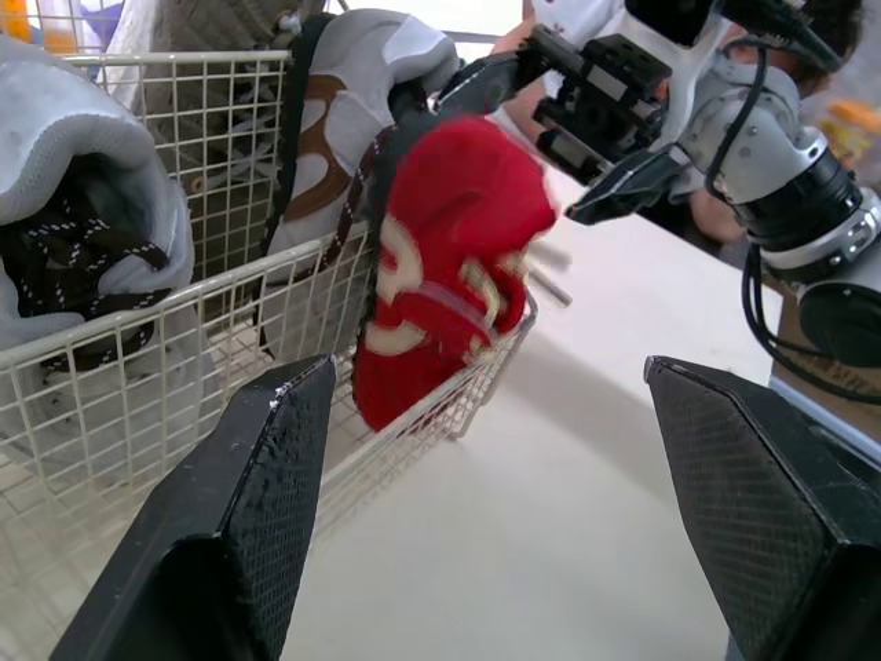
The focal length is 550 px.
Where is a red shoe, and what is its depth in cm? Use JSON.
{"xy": [470, 205], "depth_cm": 17.9}
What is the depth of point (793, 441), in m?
0.07
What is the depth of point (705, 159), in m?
0.30
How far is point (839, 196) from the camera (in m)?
0.29
